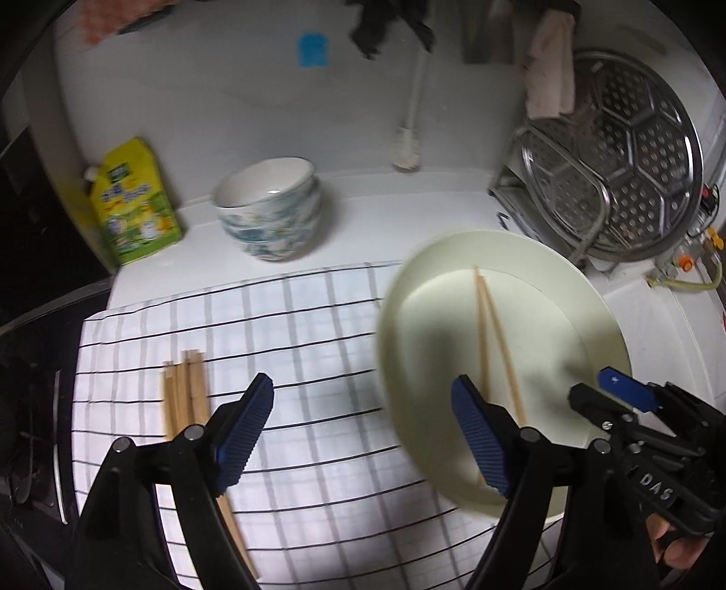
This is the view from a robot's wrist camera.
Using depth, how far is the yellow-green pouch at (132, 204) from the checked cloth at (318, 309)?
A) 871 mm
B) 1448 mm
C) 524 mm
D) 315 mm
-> D
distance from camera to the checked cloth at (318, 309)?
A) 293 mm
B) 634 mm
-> A
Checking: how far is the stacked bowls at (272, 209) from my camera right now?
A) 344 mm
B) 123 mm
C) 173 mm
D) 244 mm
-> D
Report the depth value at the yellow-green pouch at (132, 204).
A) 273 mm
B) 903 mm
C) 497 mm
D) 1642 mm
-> A
